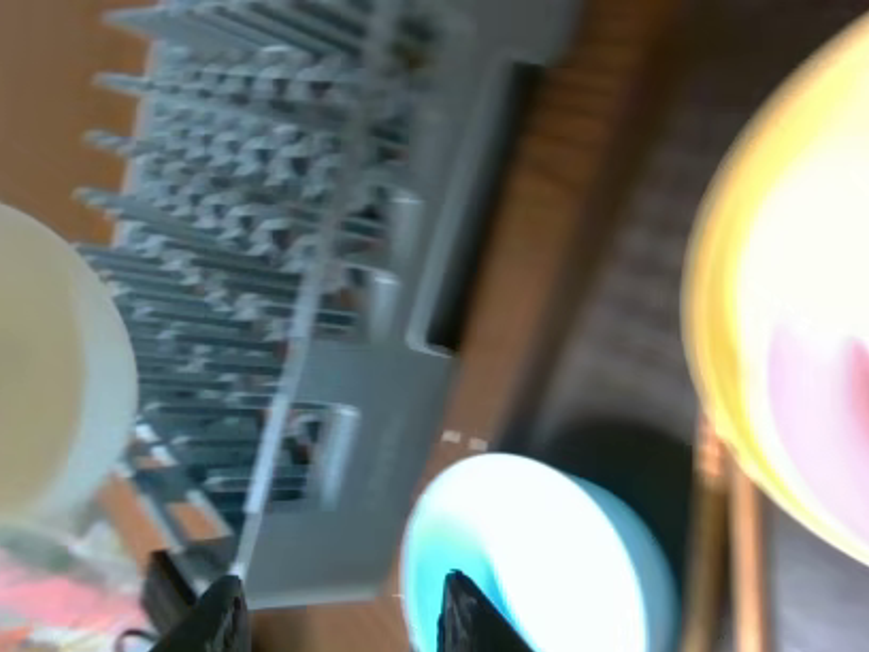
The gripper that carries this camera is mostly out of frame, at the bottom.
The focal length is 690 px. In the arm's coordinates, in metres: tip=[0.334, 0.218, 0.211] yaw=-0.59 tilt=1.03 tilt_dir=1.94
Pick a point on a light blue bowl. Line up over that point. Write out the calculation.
Light blue bowl: at (518, 525)
Spot straight below the gripper: (823, 534)
Gap right in the picture: about -0.133 m
Gap up in the picture: about -0.011 m
Picture right, in the arm's axes = (cos(yaw), sin(yaw)) = (cos(-0.59), sin(-0.59)) = (0.831, -0.556)
Picture up, in the arm's axes = (-sin(yaw), cos(yaw)) = (0.556, 0.831)
Move = gap right * picture right + gap up * picture up = -0.133 * (0.831, -0.556) + (-0.011) * (0.556, 0.831) = (-0.117, 0.065) m
Target = tip + move = (0.334, 0.218) + (-0.117, 0.065) = (0.217, 0.283) m
Distance to move = sqrt((-0.117)^2 + 0.065^2) = 0.134 m
Lined up before the move (within 0.02 m)? 0.134 >= 0.02, so no
